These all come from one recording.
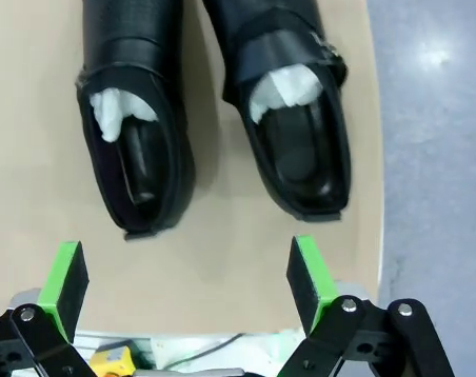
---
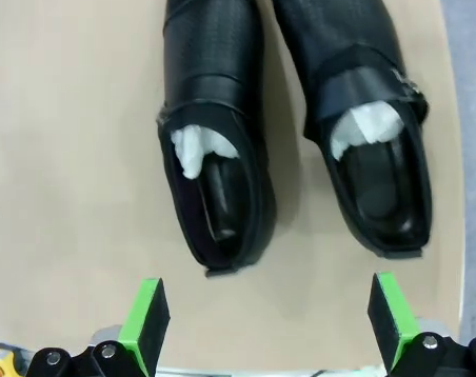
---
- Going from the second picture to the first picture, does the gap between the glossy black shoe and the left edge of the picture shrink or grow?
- shrink
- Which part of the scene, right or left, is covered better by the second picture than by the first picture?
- left
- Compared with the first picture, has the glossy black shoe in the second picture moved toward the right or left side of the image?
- right
